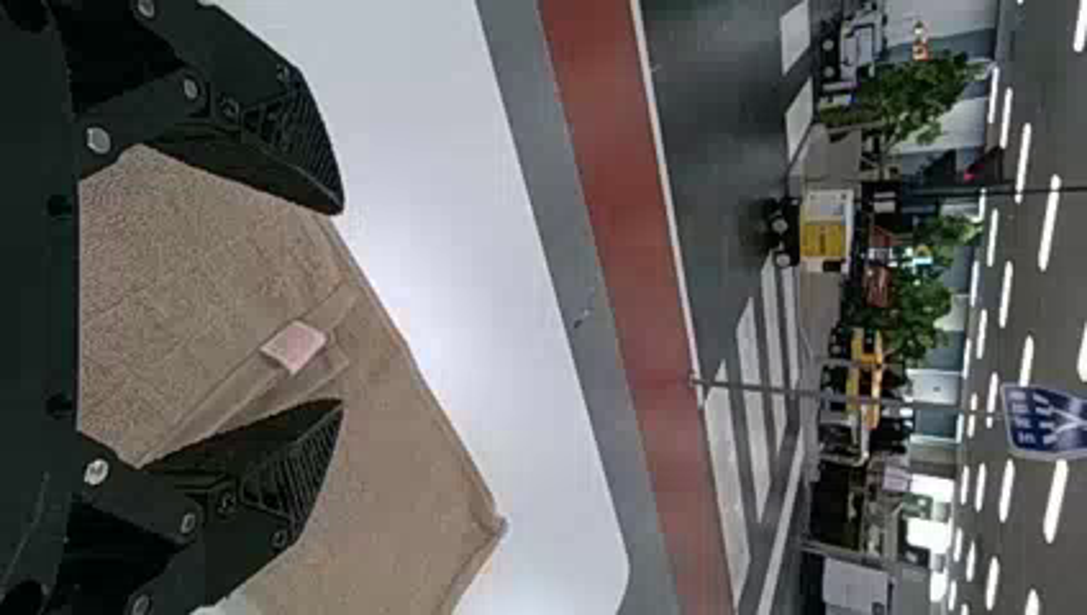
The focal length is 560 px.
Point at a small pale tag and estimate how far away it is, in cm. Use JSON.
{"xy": [293, 347], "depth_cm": 30.1}
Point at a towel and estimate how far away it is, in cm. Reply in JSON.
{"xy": [398, 447], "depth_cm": 38.9}
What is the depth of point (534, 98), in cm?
204.3
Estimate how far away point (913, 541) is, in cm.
930.1
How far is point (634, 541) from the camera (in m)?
2.88
